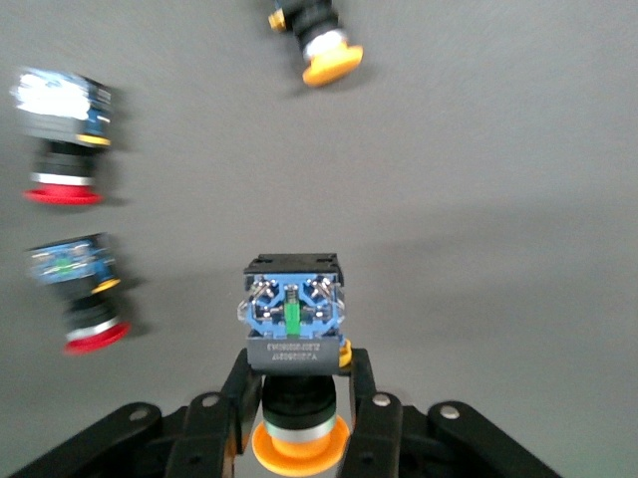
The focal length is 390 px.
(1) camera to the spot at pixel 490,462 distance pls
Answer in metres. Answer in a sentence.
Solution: From the viewpoint of this photo, the spot at pixel 490,462 is 0.089 meters away.
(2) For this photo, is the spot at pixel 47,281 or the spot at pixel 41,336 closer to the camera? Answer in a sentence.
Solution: From the camera's viewpoint, the closer of the spot at pixel 47,281 and the spot at pixel 41,336 is the spot at pixel 47,281.
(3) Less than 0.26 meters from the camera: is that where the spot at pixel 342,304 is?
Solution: yes
